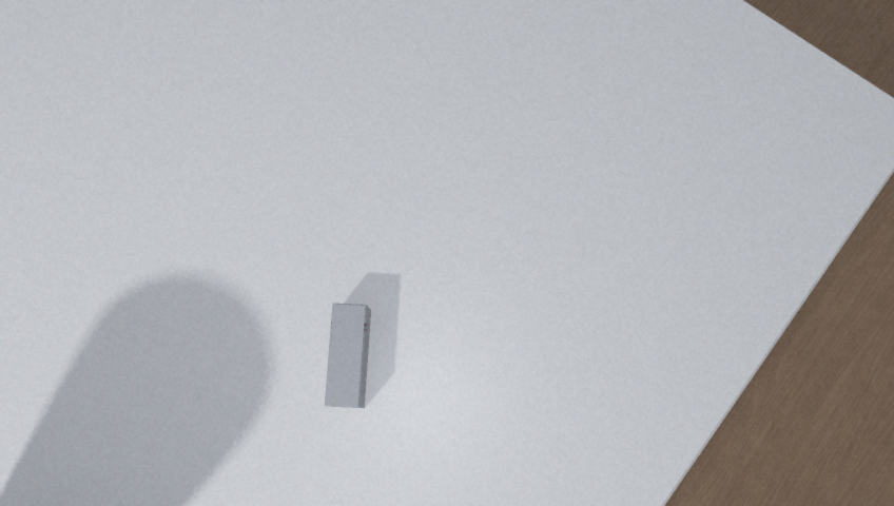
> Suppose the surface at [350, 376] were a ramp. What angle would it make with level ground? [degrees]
about 0 degrees
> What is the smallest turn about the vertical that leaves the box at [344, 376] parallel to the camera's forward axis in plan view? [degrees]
about 7 degrees
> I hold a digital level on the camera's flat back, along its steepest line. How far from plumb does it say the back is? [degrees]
about 78 degrees
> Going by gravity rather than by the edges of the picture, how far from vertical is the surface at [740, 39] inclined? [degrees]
about 90 degrees
